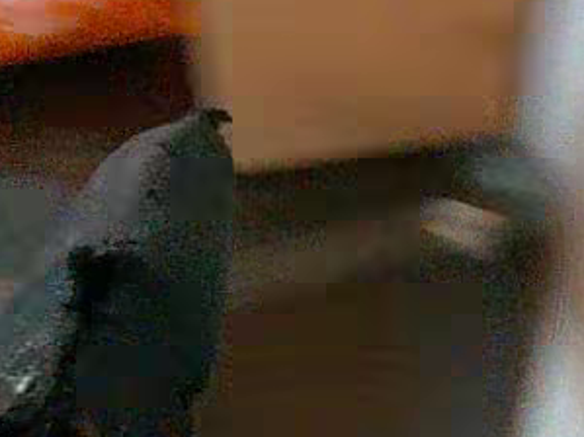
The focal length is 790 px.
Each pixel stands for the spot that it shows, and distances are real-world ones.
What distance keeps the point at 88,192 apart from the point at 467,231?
1.081 feet

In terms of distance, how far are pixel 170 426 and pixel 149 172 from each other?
0.081 feet

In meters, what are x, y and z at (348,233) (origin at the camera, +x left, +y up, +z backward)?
(-0.028, -0.007, -0.396)

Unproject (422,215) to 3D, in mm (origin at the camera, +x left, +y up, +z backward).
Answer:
(-67, 2, -401)

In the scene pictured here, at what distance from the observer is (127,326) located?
71 millimetres

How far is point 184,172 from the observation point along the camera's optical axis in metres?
0.086

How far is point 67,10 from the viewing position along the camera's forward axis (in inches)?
18.54

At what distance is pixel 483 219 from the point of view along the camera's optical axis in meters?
0.396

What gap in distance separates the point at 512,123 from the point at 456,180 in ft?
0.173

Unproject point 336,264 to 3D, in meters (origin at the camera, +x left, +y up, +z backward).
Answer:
(-0.022, -0.022, -0.382)

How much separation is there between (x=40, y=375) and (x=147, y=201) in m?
0.021

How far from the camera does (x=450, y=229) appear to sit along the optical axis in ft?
1.292

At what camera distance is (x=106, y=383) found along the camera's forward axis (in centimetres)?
6.8

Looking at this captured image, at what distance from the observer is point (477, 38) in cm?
39.1

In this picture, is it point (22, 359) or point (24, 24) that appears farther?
point (24, 24)

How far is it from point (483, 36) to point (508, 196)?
8.5cm

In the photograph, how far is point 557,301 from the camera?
437mm

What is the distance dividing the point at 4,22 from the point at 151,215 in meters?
0.430

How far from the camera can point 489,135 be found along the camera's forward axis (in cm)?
43.9
